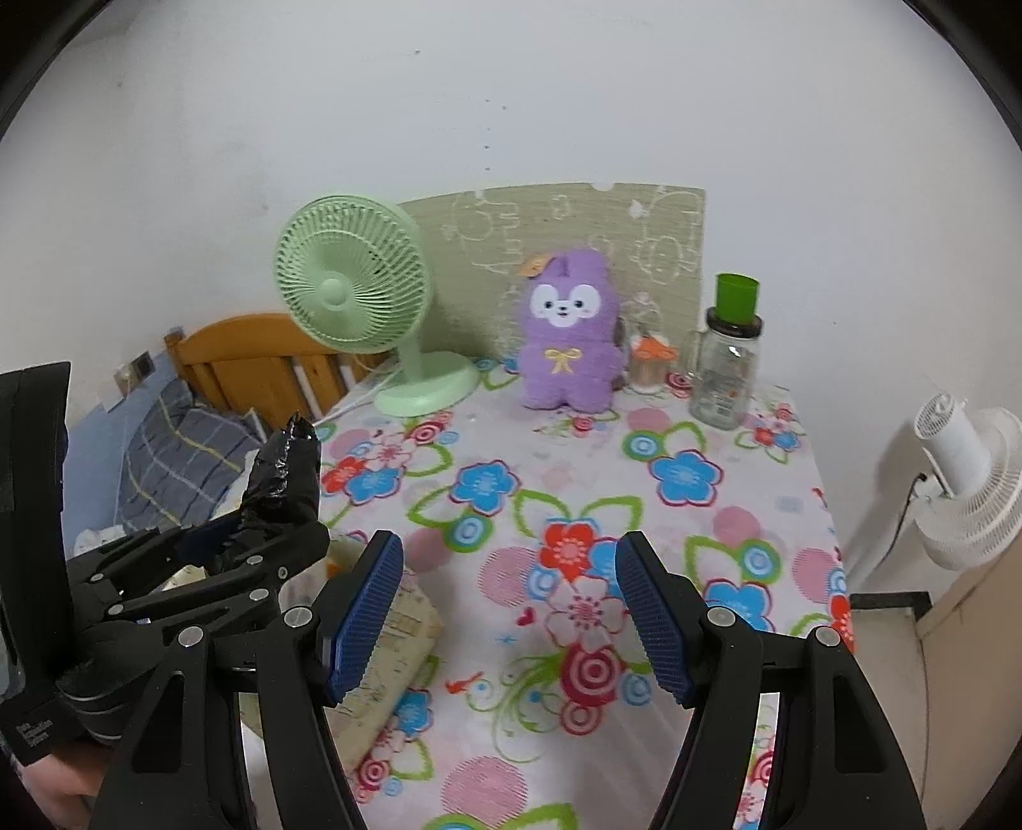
Of the two, the purple plush toy seen at (569, 332) and the green cap seen at (736, 299), the one nearest the camera is the green cap.
Of the two, the cream fabric basket seen at (390, 645) and the tablecloth seen at (575, 511), the one nearest the camera is the cream fabric basket.
From the viewpoint of this photo, the green desk fan seen at (355, 294) is 405 millimeters away.
